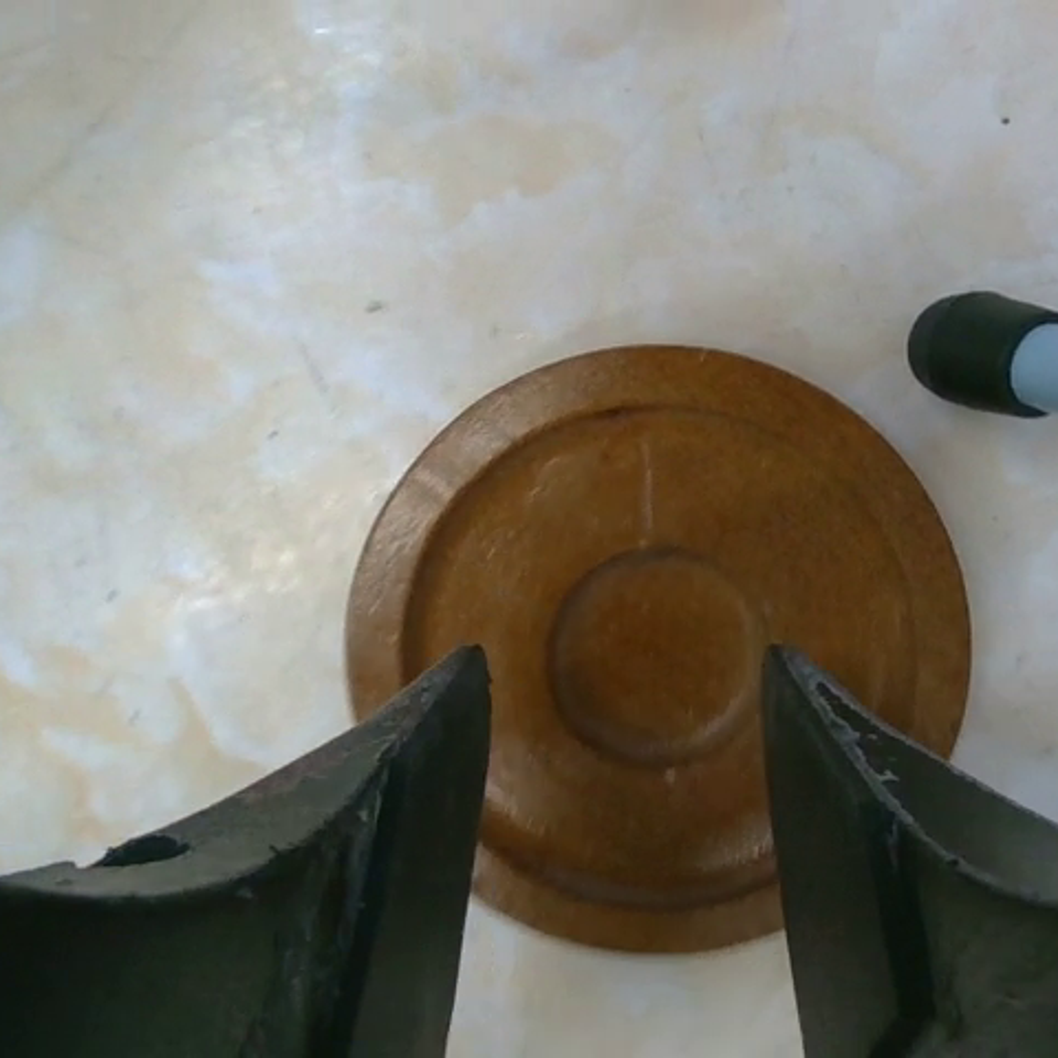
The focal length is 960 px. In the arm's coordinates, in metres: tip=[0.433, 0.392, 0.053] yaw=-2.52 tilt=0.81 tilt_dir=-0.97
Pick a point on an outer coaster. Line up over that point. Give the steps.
Outer coaster: pixel (660, 516)
Going straight down, the gripper lands at: (624, 642)
Offset right in the picture ≈ 0.006 m
Offset up in the picture ≈ 0.023 m
Picture right, in the arm's axes = (cos(yaw), sin(yaw)) = (cos(-2.52), sin(-2.52)) = (-0.813, -0.582)
Picture up, in the arm's axes = (-sin(yaw), cos(yaw)) = (0.582, -0.813)
Move = offset right × picture right + offset up × picture up = 0.006 × (-0.813, -0.582) + 0.023 × (0.582, -0.813) = (0.009, -0.022) m
Goal = tip + move = (0.433, 0.392) + (0.009, -0.022) = (0.442, 0.370) m
Length of the move = √(0.009² + (-0.022)²) = 0.024 m
Lined up already (within 0.02 m)? 0.024 ≥ 0.02, so no
